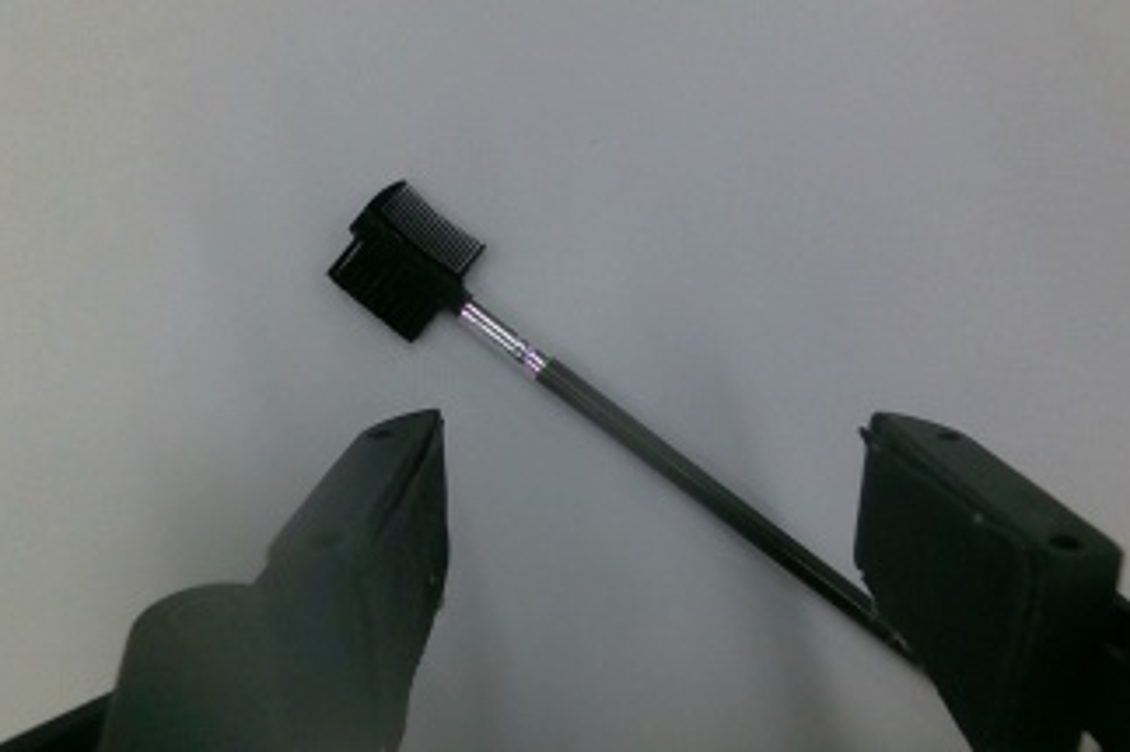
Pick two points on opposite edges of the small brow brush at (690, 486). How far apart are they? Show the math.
Physical span: about 14.3 cm
Opposite edges: (355, 221), (906, 657)
Apparent span = sqrt((906 - 355)^2 + (657 - 221)^2) = 703 px
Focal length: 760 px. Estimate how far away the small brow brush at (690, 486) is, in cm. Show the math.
Distance = focal length * physical span / apparent span = 760 * 14.3 / 703 = 15.5 cm
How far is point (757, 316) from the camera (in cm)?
15.5
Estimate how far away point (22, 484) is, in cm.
15.8
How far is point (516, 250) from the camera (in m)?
0.157
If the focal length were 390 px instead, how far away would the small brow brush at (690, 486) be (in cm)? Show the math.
Distance = focal length * physical span / apparent span = 390 * 14.3 / 703 = 7.9 cm
